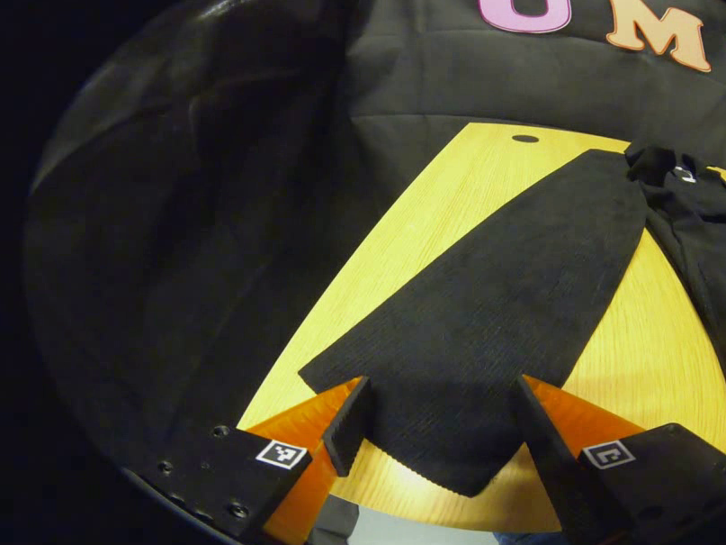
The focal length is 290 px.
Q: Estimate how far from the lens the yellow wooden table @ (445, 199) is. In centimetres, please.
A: Somewhere near 27.5 centimetres.
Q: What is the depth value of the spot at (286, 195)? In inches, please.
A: Roughly 22.7 inches.
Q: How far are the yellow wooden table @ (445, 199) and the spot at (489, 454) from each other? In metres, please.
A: 0.257 metres
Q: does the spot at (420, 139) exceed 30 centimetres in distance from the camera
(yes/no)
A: yes
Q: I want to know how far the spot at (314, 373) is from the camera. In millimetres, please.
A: Roughly 162 millimetres.
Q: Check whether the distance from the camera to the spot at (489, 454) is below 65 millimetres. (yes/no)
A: no
